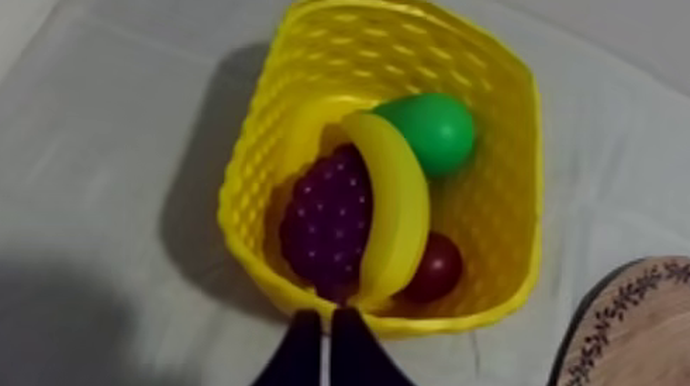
<question>Tell me how far into the scene point (x=92, y=47) sits, measured from the camera. Report lengths in cm. Answer in a sentence.</question>
<answer>It's 44.8 centimeters away.</answer>
<question>Quick one: depth of point (x=365, y=199)? Report lengths in cm. Tell me briefly.</question>
<answer>37.0 centimeters or so.</answer>
<question>How far is point (x=19, y=216) from me, looking through this camera? Report lengths in cm. Answer in a sentence.</question>
<answer>Its depth is about 37.1 centimeters.</answer>
